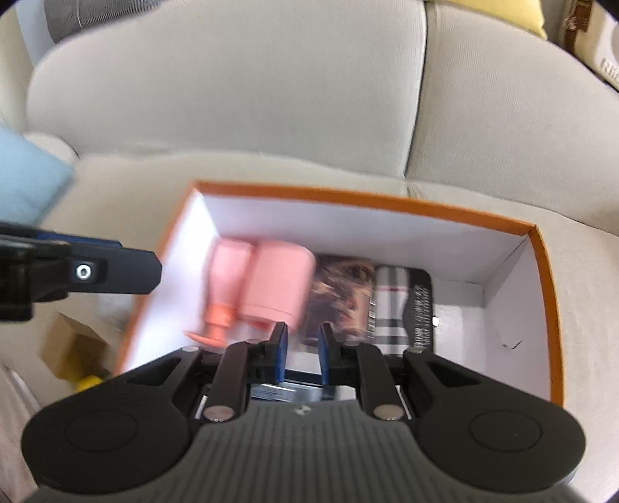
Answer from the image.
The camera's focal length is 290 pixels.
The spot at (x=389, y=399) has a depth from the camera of 6.2 centimeters.
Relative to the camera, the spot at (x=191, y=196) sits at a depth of 22.1 centimeters.
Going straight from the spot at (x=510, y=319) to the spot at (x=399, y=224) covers 14.5 centimeters.
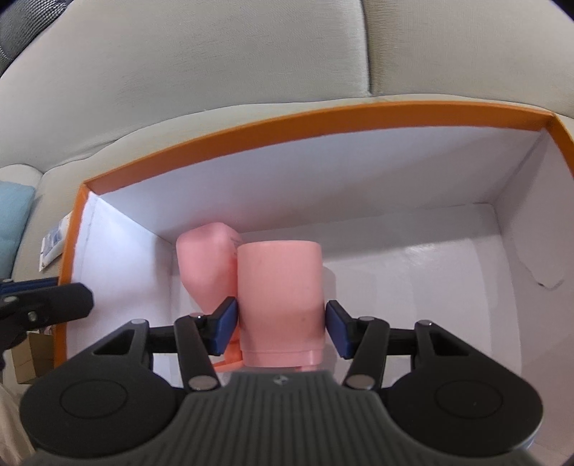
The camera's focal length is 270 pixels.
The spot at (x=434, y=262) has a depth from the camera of 18.1 centimeters.
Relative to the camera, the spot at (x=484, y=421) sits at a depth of 3.6 centimeters.
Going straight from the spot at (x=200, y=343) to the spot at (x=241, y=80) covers 29.1 centimeters.
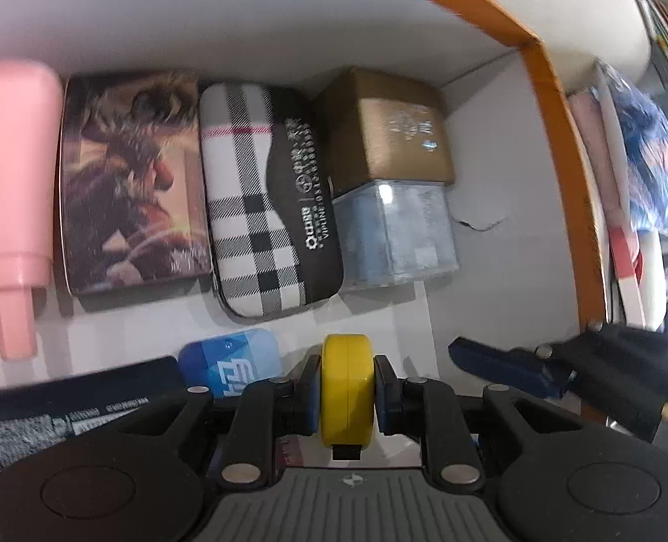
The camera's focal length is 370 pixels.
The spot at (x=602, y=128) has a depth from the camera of 48.8 centimeters.
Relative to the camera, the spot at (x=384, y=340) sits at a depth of 18.9 centimeters.
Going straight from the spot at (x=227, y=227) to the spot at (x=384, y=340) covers 10.0 centimeters.
